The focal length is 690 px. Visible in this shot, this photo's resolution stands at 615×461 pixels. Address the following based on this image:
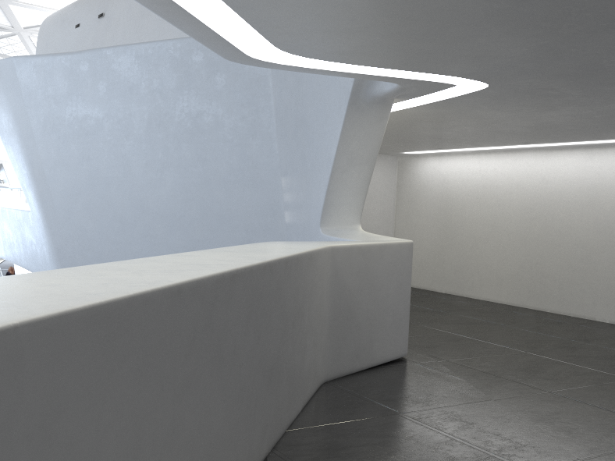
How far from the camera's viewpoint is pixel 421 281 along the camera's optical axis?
64.8ft

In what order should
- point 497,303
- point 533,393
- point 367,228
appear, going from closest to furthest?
point 533,393
point 497,303
point 367,228

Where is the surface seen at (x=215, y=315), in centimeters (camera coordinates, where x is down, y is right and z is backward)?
(53, -58, -437)

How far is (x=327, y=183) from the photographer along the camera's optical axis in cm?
1162

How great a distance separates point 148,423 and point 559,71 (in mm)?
6482

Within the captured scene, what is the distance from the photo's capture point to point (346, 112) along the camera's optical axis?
1069cm

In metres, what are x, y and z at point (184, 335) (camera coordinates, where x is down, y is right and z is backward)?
(0.58, -0.68, -3.88)

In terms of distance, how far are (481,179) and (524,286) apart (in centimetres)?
306

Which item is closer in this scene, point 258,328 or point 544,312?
point 258,328

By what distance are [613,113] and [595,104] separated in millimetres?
924

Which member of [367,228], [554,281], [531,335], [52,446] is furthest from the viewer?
[367,228]

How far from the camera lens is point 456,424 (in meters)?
7.05

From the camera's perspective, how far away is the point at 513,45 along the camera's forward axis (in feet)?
22.7

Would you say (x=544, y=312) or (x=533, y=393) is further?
(x=544, y=312)

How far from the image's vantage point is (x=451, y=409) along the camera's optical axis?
24.8 ft

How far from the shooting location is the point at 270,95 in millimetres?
14232

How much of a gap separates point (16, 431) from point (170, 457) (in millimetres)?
1505

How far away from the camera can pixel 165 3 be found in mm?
5687

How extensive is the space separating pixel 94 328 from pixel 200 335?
4.19 ft

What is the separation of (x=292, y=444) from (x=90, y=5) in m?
29.4

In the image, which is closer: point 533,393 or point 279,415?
point 279,415

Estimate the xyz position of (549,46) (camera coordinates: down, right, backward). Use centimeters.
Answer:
(-187, 247, -690)

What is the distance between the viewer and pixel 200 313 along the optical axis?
13.5ft
